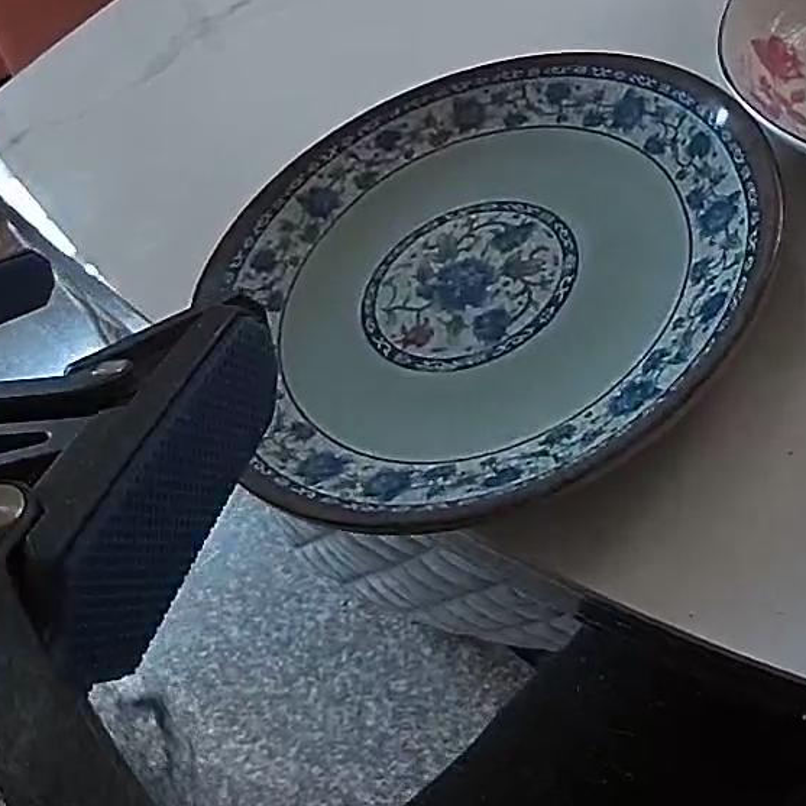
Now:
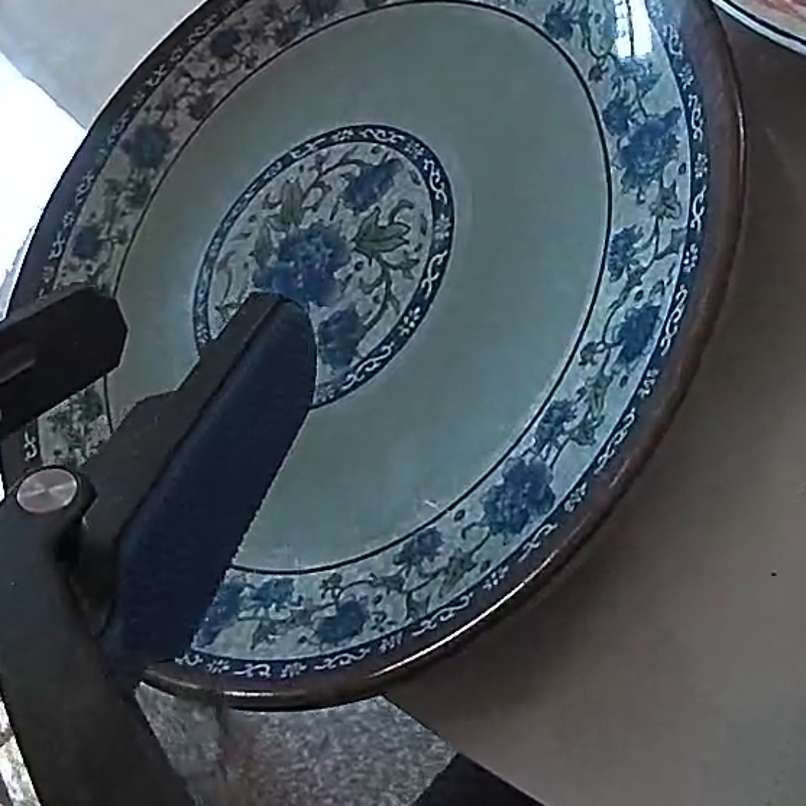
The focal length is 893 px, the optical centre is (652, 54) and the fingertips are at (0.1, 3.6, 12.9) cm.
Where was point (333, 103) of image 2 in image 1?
[480, 185]
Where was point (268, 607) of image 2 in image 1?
[436, 479]
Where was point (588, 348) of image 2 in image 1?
[678, 319]
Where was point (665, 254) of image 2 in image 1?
[731, 267]
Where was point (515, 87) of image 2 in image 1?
[622, 182]
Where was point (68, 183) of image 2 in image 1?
[248, 218]
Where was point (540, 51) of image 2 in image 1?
[640, 161]
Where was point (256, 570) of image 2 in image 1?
[425, 463]
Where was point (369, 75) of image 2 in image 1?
[509, 170]
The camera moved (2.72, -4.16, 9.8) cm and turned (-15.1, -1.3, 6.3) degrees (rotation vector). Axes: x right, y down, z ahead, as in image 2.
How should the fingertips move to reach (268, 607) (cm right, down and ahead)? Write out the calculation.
Same point in image 1: (436, 479)
Lens distortion: too large to triangulate
Depth: about 12.3 cm
Right of the camera: about -6.7 cm
Down from the camera: about 9.6 cm
Offset = (right, down, depth) - fingertips = (-6.7, 9.6, 12.3) - (0.1, 3.6, 12.9) = (-6.8, 6.0, -0.6) cm
If I closed now, would that point be between the fingertips? no
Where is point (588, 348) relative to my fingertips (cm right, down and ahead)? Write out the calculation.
Same point in image 1: (678, 319)
Lens distortion: small
Corrected for the turn = (678, 319) rotated by (15.1, 1.3, -6.3) degrees = (712, 72)
Disparity in y = 72 - 348 = -276 px
Pixels from centre = 72 - 54 = 18 px
Depth = (focal length * move down - pixels from centre * move ahead) / disparity = (893 * (-4.16) - 18 * 9.8) / (-276) = (-3714.88 - 176.4) / (-276) = -3891.28 / (-276) = 14.1 cm
Right of the camera: about -1.0 cm
Down from the camera: about 4.8 cm
Offset = (right, down, depth) - fingertips = (-1.0, 4.8, 14.1) - (0.1, 3.6, 12.9) = (-1.1, 1.2, 1.2) cm
If I closed now, would that point be between the fingertips? maybe
